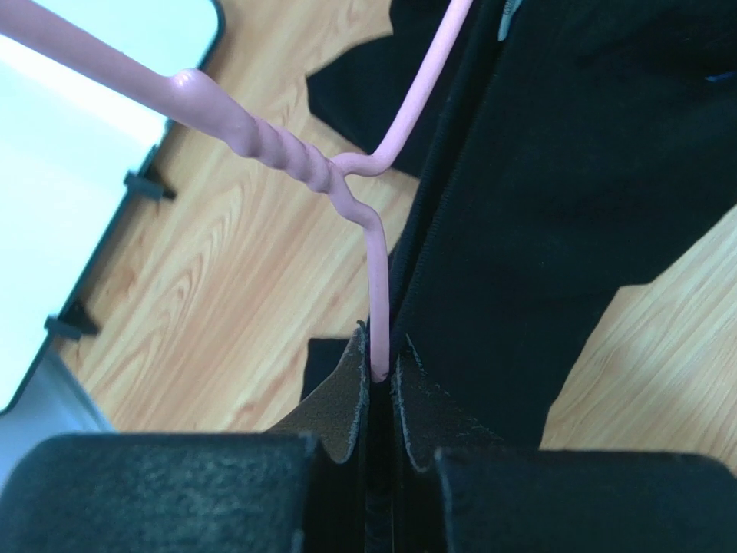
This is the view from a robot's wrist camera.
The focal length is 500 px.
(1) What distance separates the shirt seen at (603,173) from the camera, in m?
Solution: about 0.259 m
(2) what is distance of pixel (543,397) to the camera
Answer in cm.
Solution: about 29.2 cm
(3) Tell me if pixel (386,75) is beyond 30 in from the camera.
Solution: no
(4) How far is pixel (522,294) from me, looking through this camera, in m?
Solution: about 0.278 m
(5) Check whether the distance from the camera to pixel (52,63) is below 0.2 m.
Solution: no
